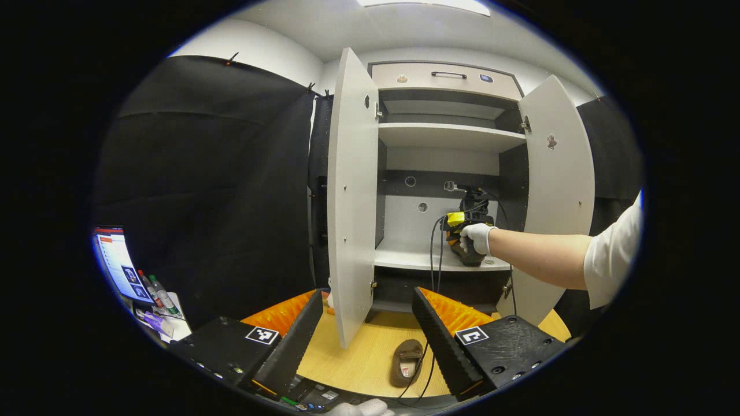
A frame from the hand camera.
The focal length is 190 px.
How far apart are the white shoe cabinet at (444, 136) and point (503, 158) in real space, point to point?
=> approximately 0.308 m
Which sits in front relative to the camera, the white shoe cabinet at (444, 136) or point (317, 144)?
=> the white shoe cabinet at (444, 136)
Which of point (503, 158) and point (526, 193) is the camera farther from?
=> point (503, 158)
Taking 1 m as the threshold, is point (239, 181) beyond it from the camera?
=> nope
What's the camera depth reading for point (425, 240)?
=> approximately 0.753 m
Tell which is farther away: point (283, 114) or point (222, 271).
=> point (283, 114)
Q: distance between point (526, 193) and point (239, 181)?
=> approximately 1.112 m
